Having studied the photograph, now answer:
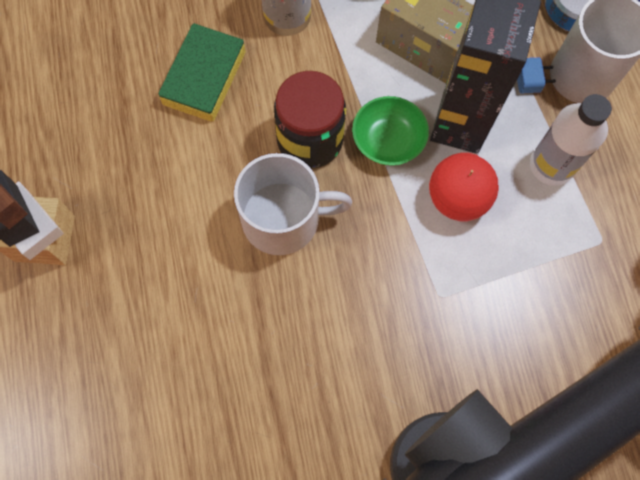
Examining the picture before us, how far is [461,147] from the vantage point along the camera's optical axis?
88.2 cm

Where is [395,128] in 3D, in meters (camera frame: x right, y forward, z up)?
(0.091, 0.891, 0.134)

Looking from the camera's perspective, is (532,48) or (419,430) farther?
(532,48)

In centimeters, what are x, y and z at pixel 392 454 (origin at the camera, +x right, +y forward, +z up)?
(7.5, 76.1, -22.1)

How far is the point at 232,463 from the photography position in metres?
0.777

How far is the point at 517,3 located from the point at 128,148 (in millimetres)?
469

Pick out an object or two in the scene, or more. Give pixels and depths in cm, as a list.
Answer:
- box [424, 32]: 85.1 cm
- mug [282, 203]: 86.2 cm

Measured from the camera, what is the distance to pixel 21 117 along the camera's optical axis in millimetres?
896

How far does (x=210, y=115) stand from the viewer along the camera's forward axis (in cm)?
87.9

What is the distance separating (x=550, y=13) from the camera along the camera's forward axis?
0.937 m

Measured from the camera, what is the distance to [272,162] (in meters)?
0.809

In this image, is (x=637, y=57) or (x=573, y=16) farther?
(x=573, y=16)

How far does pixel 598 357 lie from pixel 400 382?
0.221m

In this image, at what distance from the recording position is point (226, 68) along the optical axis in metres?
0.888

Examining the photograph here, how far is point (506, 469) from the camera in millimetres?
552

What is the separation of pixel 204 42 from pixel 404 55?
246 mm

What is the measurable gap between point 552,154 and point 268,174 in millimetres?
317
